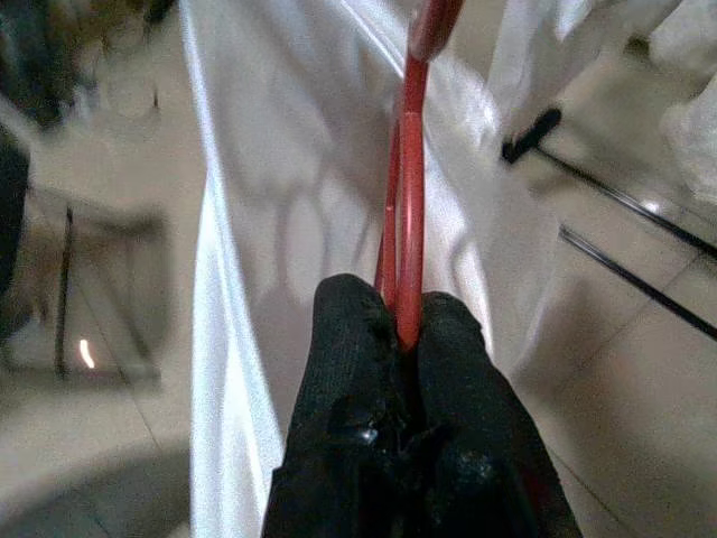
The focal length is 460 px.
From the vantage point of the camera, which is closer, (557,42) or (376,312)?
(376,312)

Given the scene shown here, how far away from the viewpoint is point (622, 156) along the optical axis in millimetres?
926

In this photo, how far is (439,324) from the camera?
0.259 feet

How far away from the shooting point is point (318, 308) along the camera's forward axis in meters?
0.083

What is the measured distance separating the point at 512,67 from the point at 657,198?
0.503 meters

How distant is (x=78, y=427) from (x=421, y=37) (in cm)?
108.8

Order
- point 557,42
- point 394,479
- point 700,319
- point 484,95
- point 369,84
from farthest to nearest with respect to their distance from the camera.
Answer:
point 700,319 > point 557,42 > point 484,95 > point 369,84 > point 394,479

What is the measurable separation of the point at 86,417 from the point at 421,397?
107.4cm

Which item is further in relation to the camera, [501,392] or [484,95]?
[484,95]

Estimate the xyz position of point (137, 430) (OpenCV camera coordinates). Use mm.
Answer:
(-439, 325, 888)

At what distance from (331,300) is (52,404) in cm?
112.8

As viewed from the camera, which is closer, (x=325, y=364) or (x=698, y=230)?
(x=325, y=364)

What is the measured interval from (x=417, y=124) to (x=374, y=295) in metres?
0.038

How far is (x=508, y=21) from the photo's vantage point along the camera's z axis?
52.2cm

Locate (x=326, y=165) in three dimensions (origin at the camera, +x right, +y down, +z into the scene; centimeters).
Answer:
(-1.3, -3.8, 17.1)

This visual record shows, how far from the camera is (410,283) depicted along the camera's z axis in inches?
3.25

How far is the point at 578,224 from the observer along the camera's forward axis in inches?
34.58

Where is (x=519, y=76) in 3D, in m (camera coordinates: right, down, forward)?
(0.207, -0.245, 0.588)

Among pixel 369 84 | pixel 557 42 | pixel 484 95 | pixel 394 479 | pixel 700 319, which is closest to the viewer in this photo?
pixel 394 479

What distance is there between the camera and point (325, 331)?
74mm

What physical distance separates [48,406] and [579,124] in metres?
1.284

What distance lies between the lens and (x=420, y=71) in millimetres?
94

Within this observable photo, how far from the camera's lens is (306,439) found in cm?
6.0
